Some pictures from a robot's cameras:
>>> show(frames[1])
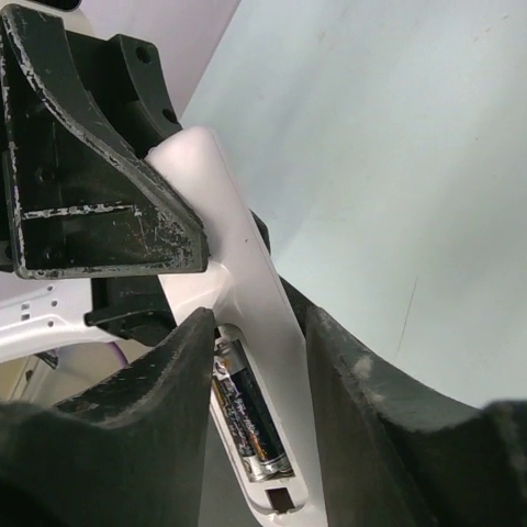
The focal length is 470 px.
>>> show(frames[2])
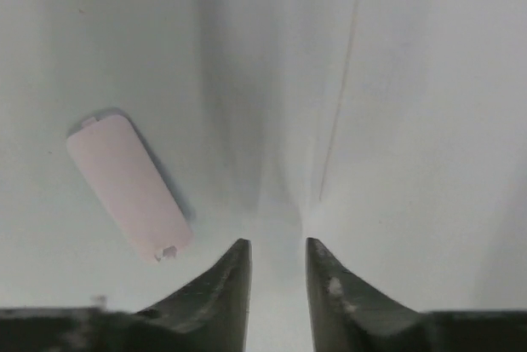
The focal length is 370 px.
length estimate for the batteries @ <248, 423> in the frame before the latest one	5 centimetres.
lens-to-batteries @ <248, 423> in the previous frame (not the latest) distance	15 centimetres.
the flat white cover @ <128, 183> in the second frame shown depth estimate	15 centimetres.
